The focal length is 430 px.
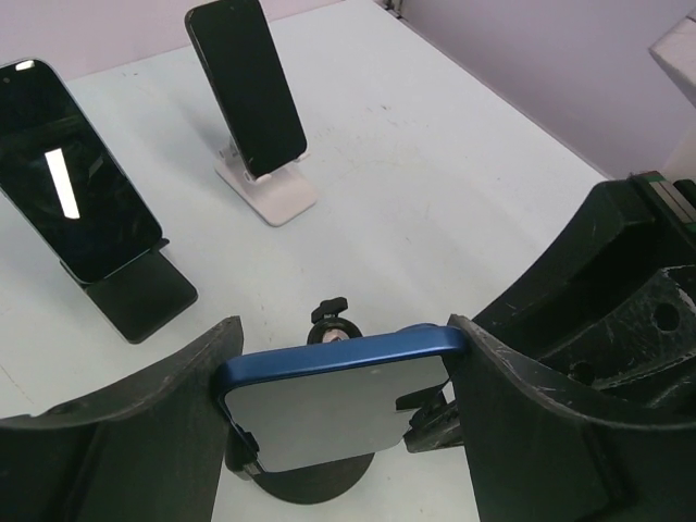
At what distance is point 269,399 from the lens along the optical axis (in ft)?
0.390

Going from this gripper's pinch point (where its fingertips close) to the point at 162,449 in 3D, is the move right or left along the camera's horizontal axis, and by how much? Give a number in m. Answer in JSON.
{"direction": "left", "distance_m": 0.035}

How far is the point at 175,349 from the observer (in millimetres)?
360

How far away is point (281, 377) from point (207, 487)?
33 mm

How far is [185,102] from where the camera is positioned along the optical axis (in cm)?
51.9

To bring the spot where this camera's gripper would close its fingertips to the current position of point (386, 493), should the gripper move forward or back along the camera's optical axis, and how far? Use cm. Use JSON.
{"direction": "forward", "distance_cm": 17.8}

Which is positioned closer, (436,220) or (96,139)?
(96,139)

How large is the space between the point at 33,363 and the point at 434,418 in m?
0.333

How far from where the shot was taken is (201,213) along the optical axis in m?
0.437

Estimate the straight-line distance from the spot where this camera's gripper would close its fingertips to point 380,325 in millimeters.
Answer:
256

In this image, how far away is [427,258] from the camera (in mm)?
449

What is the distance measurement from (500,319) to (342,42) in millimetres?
592

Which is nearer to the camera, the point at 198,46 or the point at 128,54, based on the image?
the point at 198,46

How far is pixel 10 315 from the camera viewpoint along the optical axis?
35.4 centimetres

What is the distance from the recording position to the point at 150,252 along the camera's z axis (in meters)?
0.338

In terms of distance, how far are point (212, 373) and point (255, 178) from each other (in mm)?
321

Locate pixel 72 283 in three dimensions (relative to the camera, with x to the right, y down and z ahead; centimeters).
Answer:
(-25.0, 1.7, 37.7)

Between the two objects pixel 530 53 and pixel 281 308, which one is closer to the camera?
pixel 281 308

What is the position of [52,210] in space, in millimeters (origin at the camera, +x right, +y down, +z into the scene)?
(-207, -37, 291)

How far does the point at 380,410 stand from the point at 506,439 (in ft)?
0.202

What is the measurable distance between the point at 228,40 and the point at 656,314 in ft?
1.196

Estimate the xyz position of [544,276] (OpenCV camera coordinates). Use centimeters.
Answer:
(7.1, 0.4, 15.5)

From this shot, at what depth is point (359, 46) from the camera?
2.093ft

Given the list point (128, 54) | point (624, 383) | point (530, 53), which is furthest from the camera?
point (530, 53)

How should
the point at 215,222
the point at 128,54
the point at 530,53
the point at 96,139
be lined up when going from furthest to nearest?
the point at 530,53 → the point at 128,54 → the point at 215,222 → the point at 96,139

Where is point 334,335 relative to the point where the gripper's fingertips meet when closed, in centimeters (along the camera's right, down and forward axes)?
(-0.6, 1.6, 5.2)

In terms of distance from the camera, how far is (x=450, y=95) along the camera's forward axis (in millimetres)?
606
